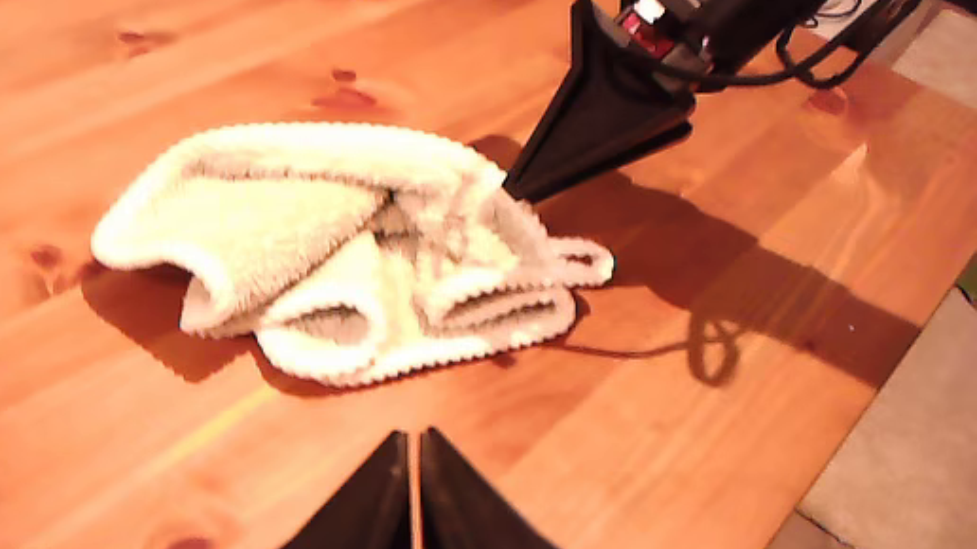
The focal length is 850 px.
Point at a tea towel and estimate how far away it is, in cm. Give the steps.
Location: (315, 248)
Edges: (93, 255), (612, 255)
Apparent size = 612 − 93 = 519 px
Physical size ≈ 23.3 cm
Depth = focal length × physical size / apparent size = 850 × 23.3 / 519 = 38.2 cm
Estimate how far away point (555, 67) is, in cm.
57.0
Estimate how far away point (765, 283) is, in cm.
44.4
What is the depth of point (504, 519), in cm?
10.0
